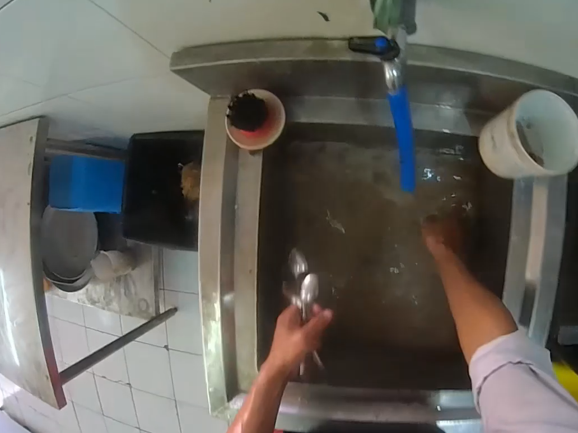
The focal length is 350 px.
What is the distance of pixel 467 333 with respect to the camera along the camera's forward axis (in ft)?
1.374

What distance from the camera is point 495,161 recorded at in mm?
422

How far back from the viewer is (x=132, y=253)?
1.233 m

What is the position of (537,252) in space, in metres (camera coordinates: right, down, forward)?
(0.391, 0.053, 0.439)

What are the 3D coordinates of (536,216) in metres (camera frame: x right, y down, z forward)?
(0.389, -0.005, 0.443)

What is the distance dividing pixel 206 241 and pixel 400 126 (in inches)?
13.72

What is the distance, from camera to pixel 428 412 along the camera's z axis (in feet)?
1.629

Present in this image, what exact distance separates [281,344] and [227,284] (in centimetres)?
13.1

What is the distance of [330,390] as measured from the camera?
1.763 ft

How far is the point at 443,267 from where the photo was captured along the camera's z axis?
54.3 cm

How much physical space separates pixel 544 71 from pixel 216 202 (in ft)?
1.645

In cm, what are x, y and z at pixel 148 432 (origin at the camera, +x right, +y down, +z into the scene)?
(-83.2, 115.6, 151.1)

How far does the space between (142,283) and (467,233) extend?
121.4cm

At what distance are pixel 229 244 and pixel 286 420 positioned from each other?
0.321m

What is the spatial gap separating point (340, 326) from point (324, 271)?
13.1cm

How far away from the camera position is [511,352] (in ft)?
1.013

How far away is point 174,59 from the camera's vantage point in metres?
0.403

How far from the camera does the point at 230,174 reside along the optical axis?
1.757 feet
